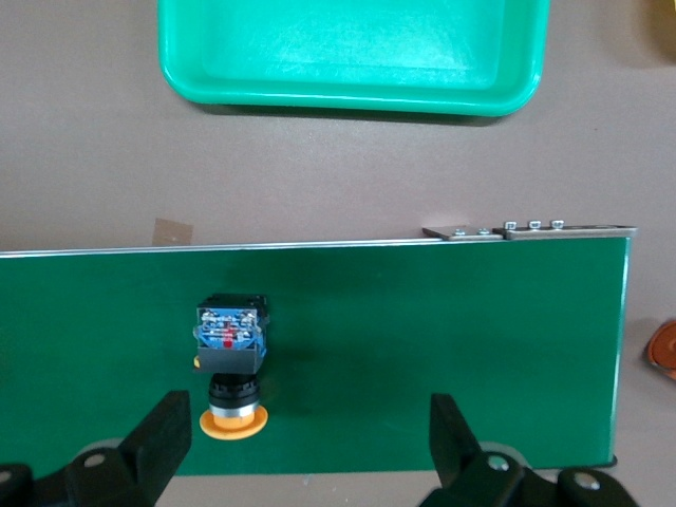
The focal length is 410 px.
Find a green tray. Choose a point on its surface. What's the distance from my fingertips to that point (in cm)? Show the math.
Where the fingertips would meet: at (313, 404), depth ≈ 16.4 cm
Green tray: at (349, 101), depth ≈ 27.0 cm
Ahead = object depth − fingertip depth = 27.0 − 16.4 = 10.6 cm
Right of the fingertips ≈ 1.6 cm
Down from the fingertips ≈ -16.1 cm
Total distance = √(ahead² + right² + down²) = √(10.6² + 1.6² + (-16.1)²) = 19.3 cm
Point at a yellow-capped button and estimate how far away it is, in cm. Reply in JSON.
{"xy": [230, 364], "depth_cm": 21.1}
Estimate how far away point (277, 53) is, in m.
0.289
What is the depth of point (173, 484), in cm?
34.8
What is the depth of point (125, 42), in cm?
29.0
